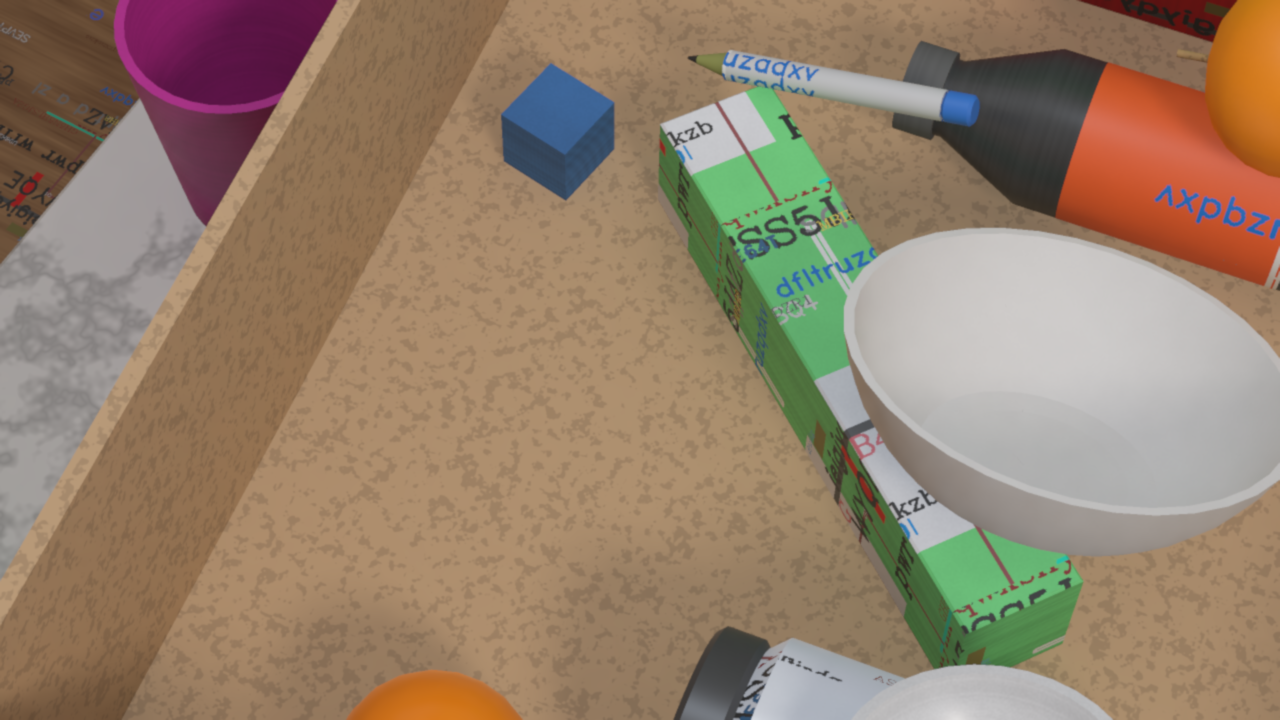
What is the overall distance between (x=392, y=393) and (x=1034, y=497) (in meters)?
0.235

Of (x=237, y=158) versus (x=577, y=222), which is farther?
(x=577, y=222)

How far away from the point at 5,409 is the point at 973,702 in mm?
330

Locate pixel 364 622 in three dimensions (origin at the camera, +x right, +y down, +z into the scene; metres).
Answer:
(-0.083, 0.079, 0.808)

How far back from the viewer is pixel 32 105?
1.903 m

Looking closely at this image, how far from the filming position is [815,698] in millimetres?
717

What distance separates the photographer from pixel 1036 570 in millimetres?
770

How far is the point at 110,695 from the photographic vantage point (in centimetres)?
77.4

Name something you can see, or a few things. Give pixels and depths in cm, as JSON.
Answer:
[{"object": "bowl", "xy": [1063, 389], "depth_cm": 80.4}, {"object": "pen", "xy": [843, 86], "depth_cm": 83.9}]

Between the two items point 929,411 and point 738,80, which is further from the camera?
point 738,80

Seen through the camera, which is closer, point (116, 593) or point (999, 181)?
point (116, 593)

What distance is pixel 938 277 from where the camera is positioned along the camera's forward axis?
0.795 metres

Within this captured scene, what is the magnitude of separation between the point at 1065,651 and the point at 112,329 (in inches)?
12.51

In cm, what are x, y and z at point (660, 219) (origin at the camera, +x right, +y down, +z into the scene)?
(0.7, -4.6, 88.4)

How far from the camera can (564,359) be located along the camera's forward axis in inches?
33.69

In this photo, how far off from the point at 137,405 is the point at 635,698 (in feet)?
0.582

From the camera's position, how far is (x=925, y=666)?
0.802 metres

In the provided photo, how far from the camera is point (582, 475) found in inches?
32.84
